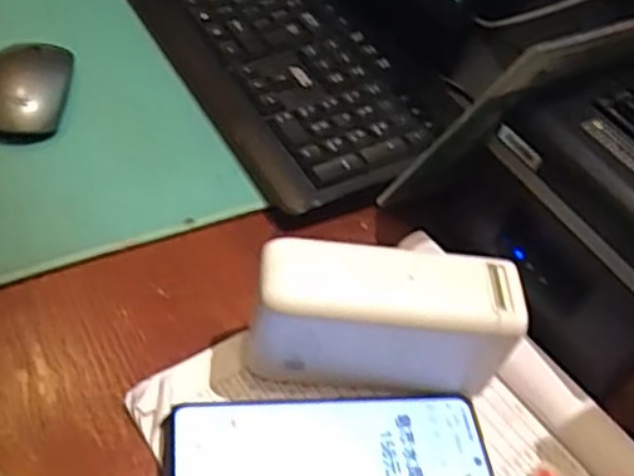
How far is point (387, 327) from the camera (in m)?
0.36
